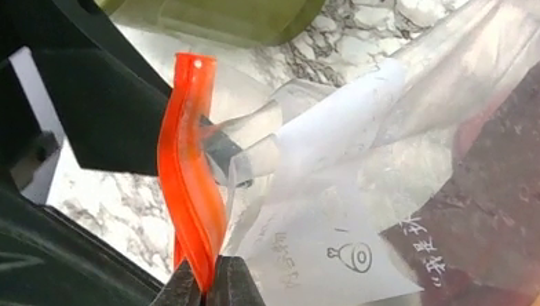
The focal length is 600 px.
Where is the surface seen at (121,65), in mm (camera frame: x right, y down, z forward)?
(-48, -28, 191)

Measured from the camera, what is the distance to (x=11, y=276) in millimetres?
160

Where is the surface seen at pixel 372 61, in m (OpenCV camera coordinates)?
(0.067, -0.060, 0.404)

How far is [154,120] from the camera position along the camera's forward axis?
0.649 ft

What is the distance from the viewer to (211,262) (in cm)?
13.1

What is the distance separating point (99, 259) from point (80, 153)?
0.084 meters

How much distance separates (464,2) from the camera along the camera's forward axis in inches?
14.30

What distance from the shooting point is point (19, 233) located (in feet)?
0.470

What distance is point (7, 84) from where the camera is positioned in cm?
20.7

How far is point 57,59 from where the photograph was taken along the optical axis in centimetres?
19.8

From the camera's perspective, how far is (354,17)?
16.47 inches

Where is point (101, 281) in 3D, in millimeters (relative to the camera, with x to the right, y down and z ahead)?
(-43, 33, 148)

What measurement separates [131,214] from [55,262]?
0.437m

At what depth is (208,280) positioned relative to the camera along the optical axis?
122 millimetres

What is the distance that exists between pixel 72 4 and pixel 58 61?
0.066ft
